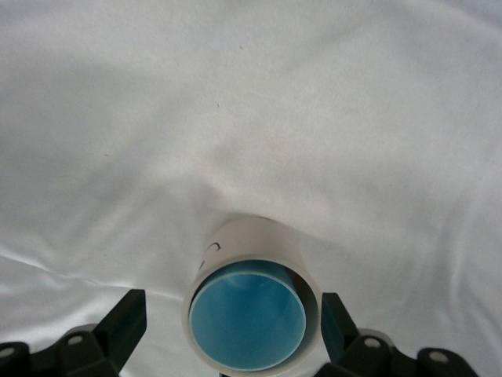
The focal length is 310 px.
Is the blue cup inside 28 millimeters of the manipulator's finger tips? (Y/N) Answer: N
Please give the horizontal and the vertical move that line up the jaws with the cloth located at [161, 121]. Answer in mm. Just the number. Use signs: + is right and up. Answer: (-61, 110)
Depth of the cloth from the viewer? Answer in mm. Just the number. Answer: 234
